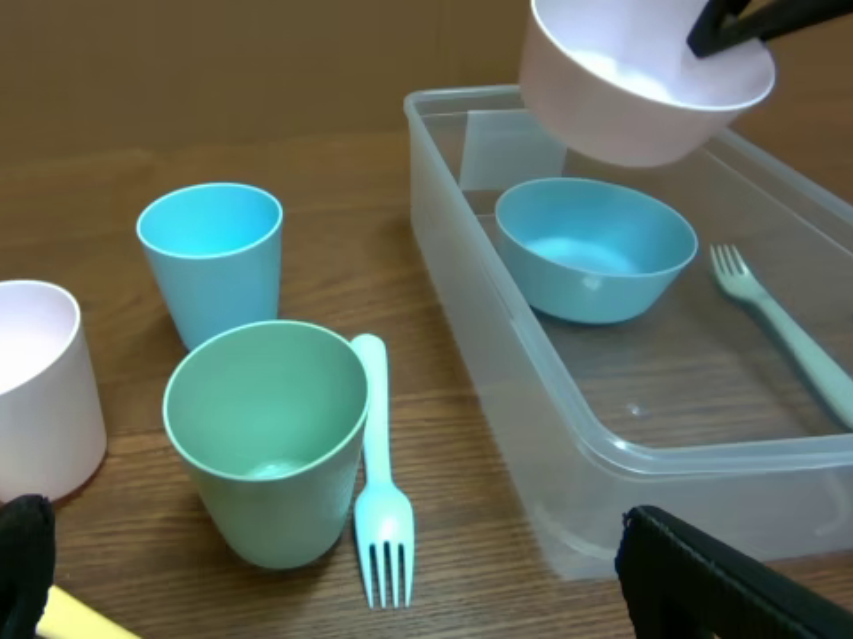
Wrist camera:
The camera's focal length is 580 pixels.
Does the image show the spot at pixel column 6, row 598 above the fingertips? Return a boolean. False.
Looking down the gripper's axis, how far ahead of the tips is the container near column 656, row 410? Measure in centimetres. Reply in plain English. To be level with the container near column 656, row 410, the gripper must still advance 18.6 centimeters.
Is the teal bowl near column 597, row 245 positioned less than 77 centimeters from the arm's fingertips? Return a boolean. True
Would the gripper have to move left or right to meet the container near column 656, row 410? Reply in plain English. To center on the container near column 656, row 410, the arm must translate right.
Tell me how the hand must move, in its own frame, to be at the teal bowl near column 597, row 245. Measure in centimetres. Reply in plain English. The hand-frame displacement from the fingertips to the teal bowl near column 597, row 245 is 17.9 centimeters to the right, 5.8 centimeters down and 31.5 centimeters forward.
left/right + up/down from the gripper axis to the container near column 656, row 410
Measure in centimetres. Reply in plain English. Aligning the claw with the container near column 656, row 410 in the gripper's own frame takes 16.9 centimeters to the right and 10.7 centimeters down.
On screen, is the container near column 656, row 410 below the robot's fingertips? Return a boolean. False.
